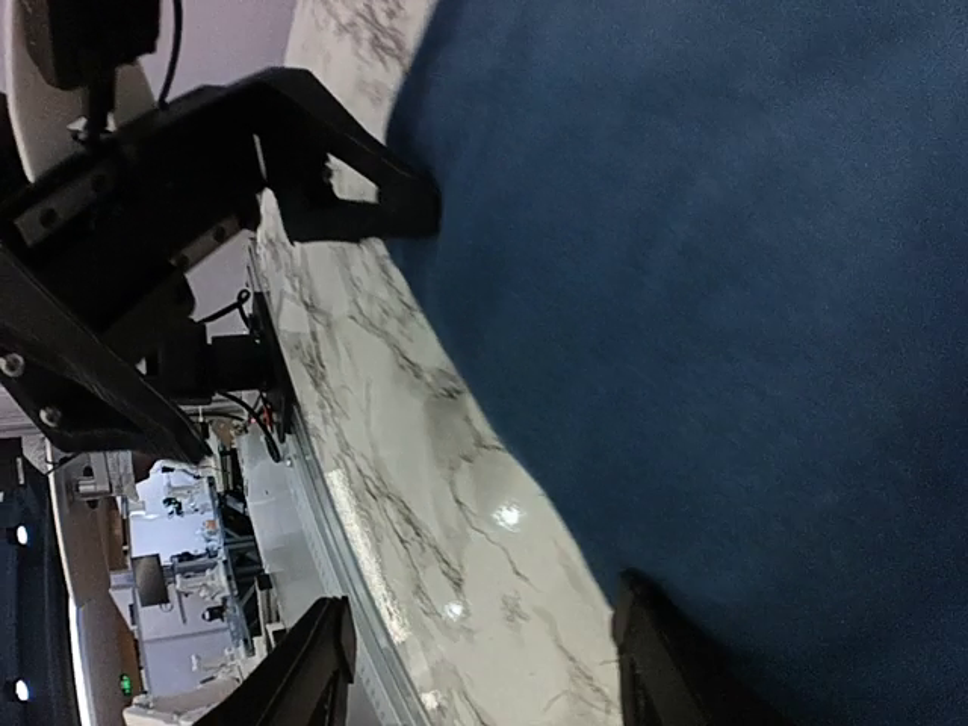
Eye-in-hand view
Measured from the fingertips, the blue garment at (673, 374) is 6 centimetres away.
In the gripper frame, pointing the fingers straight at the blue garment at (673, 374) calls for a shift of 3 centimetres to the right and 5 centimetres up.
